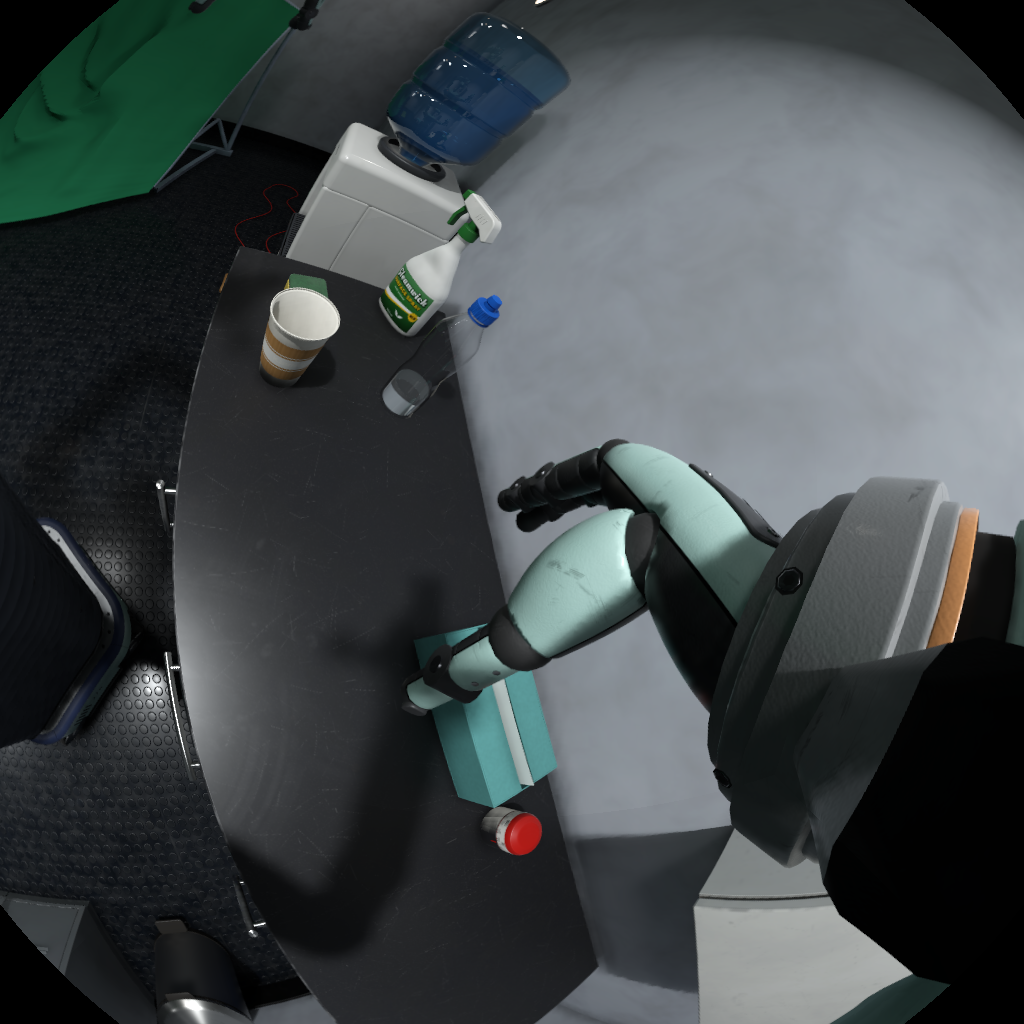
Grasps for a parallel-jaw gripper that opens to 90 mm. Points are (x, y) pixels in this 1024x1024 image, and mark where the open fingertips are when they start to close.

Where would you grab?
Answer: [[258, 336], [324, 358]]

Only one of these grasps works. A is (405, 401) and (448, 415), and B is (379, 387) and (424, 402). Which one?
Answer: B

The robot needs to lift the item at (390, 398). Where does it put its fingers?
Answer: [[384, 379], [421, 411]]

